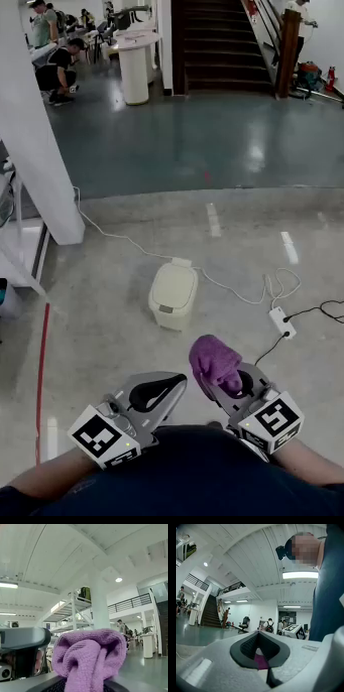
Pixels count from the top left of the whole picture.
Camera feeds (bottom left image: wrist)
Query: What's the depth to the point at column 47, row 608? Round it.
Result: The point at column 47, row 608 sits about 4.07 m away.
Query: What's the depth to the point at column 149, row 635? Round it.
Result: The point at column 149, row 635 sits about 2.18 m away.
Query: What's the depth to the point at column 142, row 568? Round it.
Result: The point at column 142, row 568 sits about 6.23 m away.
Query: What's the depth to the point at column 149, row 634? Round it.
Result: The point at column 149, row 634 sits about 2.19 m away.
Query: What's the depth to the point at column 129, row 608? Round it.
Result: The point at column 129, row 608 sits about 6.94 m away.
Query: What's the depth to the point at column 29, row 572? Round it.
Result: The point at column 29, row 572 sits about 2.04 m away.
